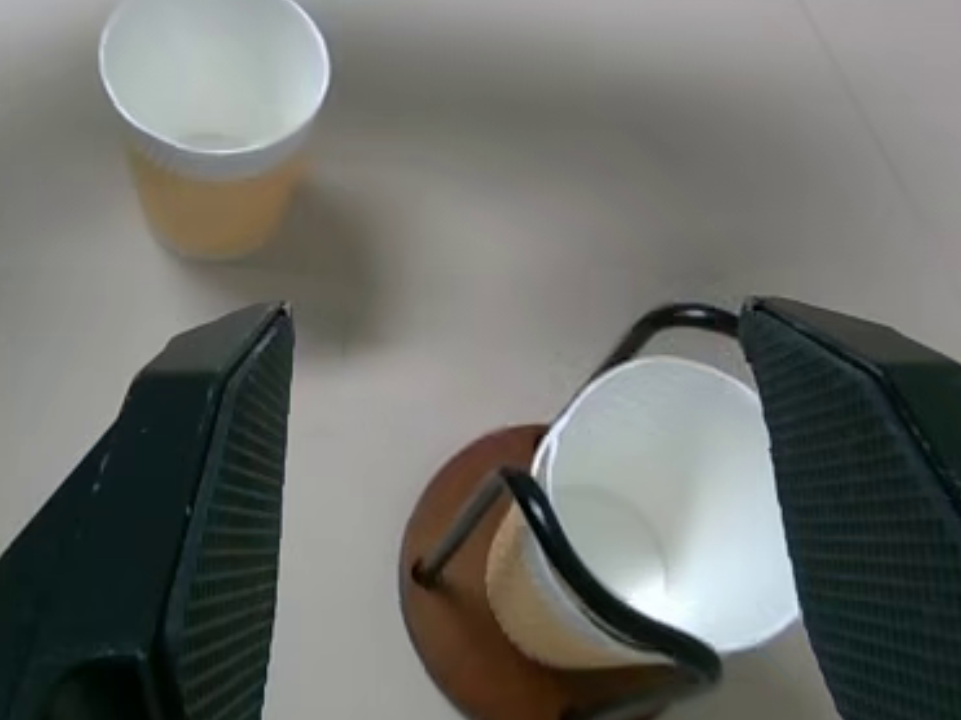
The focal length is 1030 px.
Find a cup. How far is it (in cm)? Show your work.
Location: (213, 66)
Edges: (130, 142), (328, 80)
Size in the image = √((328 − 130)² + (142 − 80)²) = 207 px
True size ≈ 6.8 cm
Depth = focal length × true size / size in the image = 1030 × 6.8 / 207 = 33.8 cm
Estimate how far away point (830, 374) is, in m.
0.08
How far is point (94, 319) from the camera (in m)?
0.37
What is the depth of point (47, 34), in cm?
43.4
